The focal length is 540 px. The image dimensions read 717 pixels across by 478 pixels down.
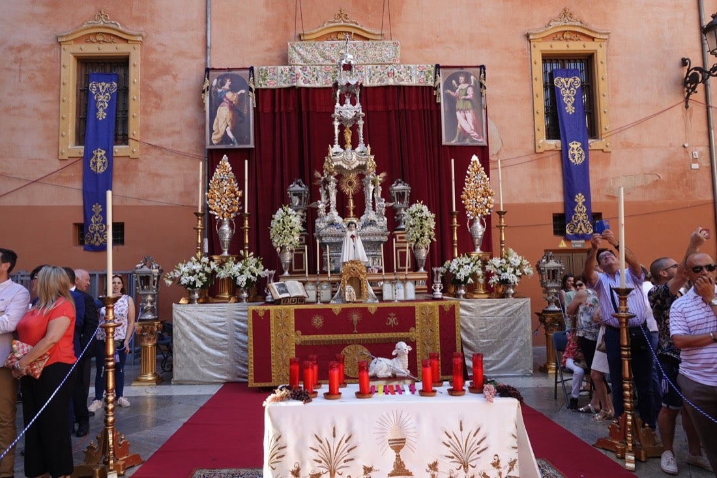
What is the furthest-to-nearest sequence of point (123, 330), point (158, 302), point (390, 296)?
point (158, 302) > point (390, 296) > point (123, 330)

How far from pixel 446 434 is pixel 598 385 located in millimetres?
2763

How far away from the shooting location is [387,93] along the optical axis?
10.3 metres

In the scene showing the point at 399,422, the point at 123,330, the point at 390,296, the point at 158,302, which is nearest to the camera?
the point at 399,422

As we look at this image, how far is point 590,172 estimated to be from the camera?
35.0 feet

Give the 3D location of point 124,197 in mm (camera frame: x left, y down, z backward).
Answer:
(4465, -782, -10383)

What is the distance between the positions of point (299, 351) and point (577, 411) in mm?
3206

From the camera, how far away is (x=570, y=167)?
34.7ft

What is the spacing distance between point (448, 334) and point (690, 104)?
7.77 m

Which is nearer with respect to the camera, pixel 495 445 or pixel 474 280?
pixel 495 445

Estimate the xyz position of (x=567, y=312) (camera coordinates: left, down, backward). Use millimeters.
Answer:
(-2225, 785, -5805)

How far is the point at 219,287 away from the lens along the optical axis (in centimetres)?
777

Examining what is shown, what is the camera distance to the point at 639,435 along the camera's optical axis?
420 cm

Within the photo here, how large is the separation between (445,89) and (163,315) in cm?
679

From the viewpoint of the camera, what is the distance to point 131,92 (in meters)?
10.5

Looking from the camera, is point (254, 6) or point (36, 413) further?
point (254, 6)

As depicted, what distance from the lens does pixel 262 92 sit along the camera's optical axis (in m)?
10.3

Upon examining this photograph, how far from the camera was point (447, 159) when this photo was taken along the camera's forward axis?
1037 centimetres

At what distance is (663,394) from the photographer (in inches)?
162

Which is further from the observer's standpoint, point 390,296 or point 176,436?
point 390,296

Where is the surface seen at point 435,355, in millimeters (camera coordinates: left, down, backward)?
(-502, 761, -3574)

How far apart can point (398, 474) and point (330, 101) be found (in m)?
8.15

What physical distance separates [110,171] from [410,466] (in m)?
9.15
